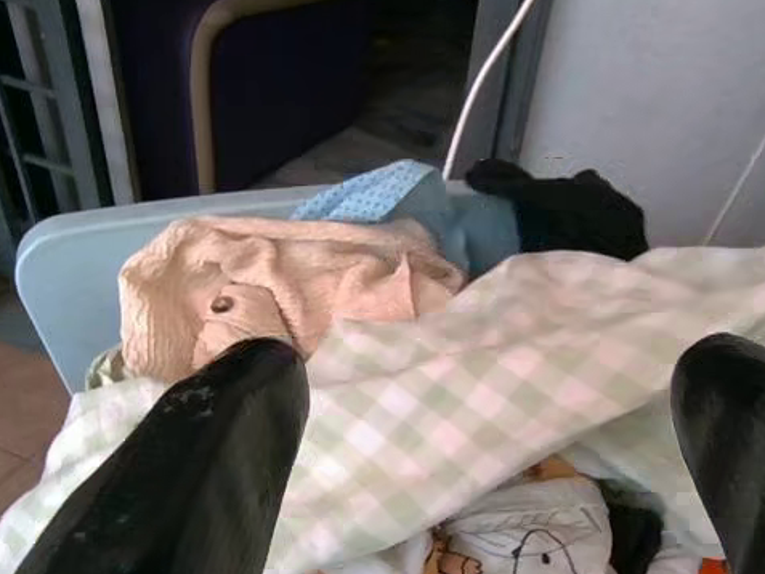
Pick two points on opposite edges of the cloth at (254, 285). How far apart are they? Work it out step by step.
Real size ≈ 19.3 cm
Opposite edges: (122, 311), (433, 251)
Size in pixels = sqrt((433 - 122)^2 + (311 - 251)^2) = 317 px
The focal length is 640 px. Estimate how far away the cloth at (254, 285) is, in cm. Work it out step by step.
Depth = focal length * real size / size in pixels = 640 * 19.3 / 317 = 39.0 cm
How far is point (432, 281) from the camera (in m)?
0.40
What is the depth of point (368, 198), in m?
0.43
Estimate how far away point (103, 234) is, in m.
0.40
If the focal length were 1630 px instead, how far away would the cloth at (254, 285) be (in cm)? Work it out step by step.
Depth = focal length * real size / size in pixels = 1630 * 19.3 / 317 = 99.2 cm
